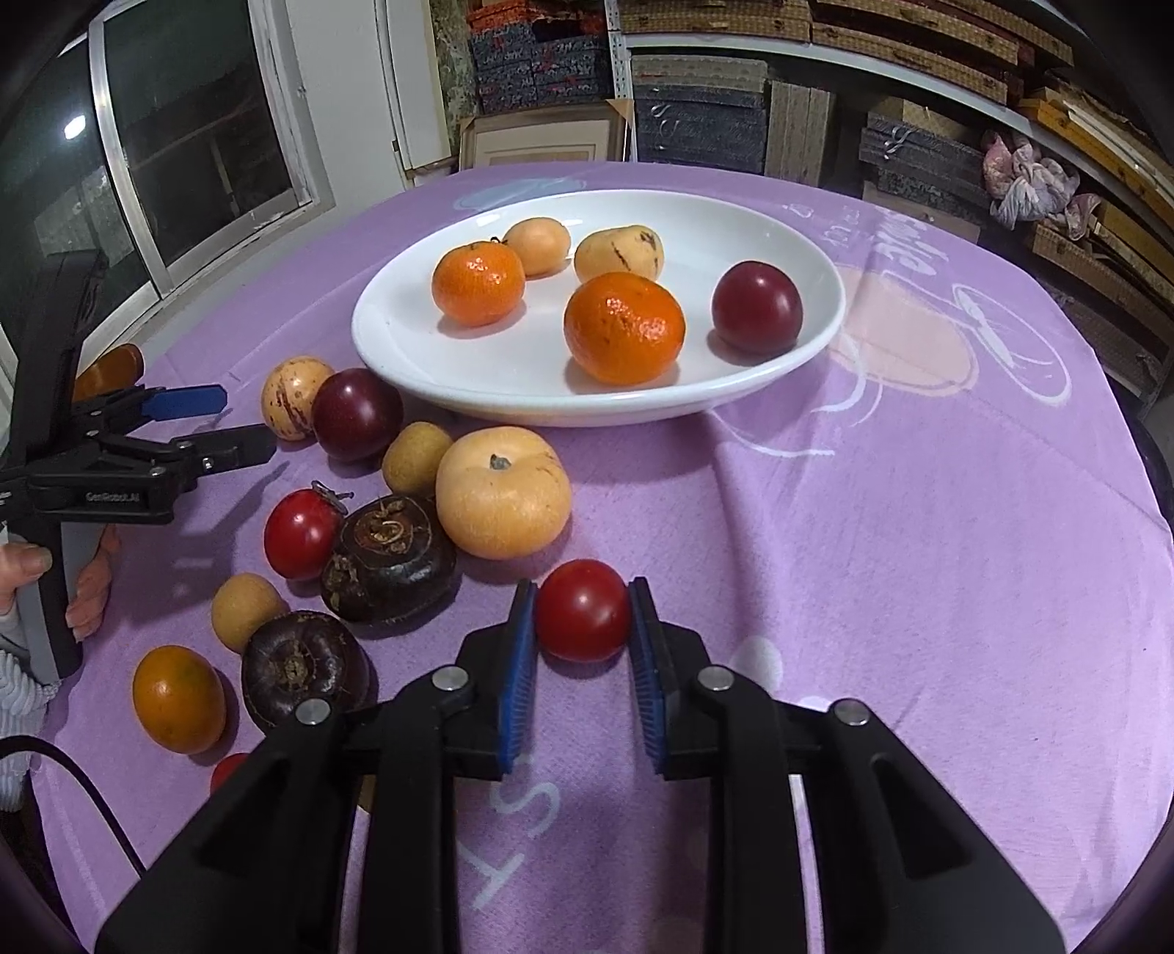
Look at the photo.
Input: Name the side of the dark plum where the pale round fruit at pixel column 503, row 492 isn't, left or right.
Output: right
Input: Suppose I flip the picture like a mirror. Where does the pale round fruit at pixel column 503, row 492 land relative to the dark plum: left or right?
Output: right
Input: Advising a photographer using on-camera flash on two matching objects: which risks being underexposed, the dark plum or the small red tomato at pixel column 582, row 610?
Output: the dark plum
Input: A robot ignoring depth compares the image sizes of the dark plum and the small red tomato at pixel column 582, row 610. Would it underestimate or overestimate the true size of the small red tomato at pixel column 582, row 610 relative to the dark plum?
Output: overestimate
